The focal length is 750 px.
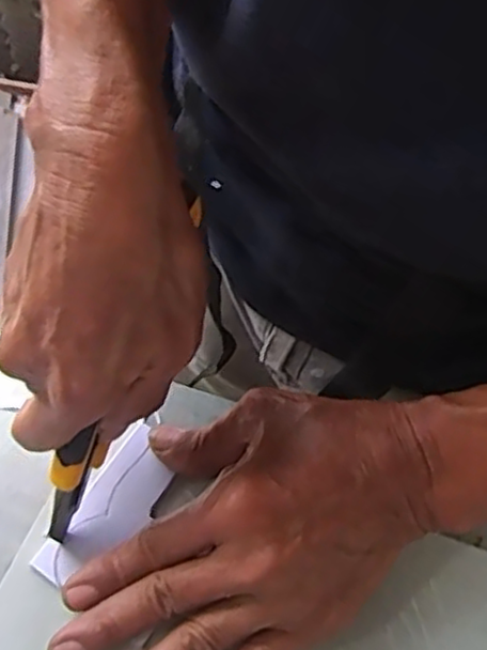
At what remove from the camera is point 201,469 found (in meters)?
0.34

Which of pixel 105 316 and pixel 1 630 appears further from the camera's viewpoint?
pixel 1 630

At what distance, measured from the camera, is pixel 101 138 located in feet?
0.83

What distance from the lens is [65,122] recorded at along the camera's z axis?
0.26 metres

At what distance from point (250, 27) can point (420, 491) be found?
0.19 m

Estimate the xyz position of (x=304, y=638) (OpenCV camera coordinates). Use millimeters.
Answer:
(25, 128, 299)

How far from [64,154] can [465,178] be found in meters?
0.14

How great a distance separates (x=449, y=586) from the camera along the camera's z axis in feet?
1.09

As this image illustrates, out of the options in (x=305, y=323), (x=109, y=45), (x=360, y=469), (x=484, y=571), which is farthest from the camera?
(x=305, y=323)

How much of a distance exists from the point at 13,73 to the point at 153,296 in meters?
1.04

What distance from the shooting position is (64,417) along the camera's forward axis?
0.28 meters

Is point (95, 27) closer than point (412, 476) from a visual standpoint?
Yes

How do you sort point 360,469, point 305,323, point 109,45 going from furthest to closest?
point 305,323 → point 360,469 → point 109,45

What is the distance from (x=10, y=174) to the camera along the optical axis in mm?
1119

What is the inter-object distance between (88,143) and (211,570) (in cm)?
17.0

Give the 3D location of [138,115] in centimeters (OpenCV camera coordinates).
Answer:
(-3.4, -6.8, 25.2)

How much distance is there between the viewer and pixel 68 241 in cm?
26.2

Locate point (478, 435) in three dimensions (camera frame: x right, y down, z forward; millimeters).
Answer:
(94, 44, 294)

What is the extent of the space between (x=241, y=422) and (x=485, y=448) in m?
0.11

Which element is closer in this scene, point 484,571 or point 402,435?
point 402,435

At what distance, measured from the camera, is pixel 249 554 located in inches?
11.38

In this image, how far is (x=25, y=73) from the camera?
118.3 cm

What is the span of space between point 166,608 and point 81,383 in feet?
0.34
